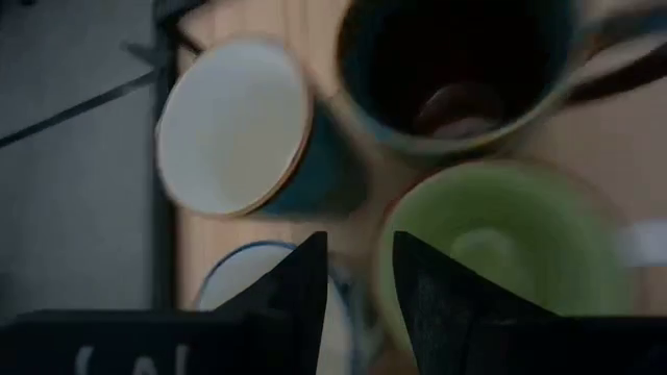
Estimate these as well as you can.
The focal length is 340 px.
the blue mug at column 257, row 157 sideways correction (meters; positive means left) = +0.044
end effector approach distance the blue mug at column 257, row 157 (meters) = 0.045
